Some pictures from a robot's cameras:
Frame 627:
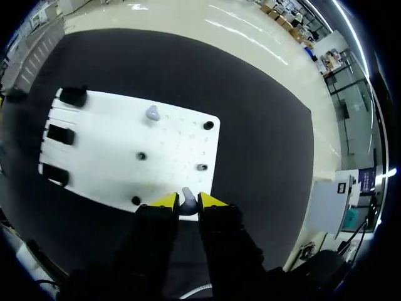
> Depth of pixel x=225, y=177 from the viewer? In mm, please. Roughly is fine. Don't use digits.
one hundred ninety-nine millimetres
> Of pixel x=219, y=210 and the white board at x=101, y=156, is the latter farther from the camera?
yes
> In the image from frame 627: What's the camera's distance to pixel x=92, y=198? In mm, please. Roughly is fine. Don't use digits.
one hundred thirty-six millimetres
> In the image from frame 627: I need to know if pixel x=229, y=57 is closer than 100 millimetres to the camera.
no
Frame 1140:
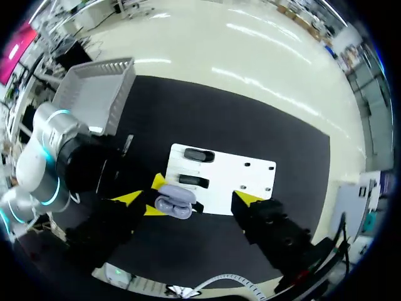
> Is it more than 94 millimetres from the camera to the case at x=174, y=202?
yes
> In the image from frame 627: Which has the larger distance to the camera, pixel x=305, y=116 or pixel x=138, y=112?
pixel x=305, y=116
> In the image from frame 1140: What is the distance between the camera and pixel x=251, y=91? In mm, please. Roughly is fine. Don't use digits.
four hundred thirty-three millimetres
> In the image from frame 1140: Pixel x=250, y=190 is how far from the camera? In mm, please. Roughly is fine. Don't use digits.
three hundred thirteen millimetres
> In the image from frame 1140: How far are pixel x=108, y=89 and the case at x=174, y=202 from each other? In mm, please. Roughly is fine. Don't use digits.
four hundred twenty-five millimetres
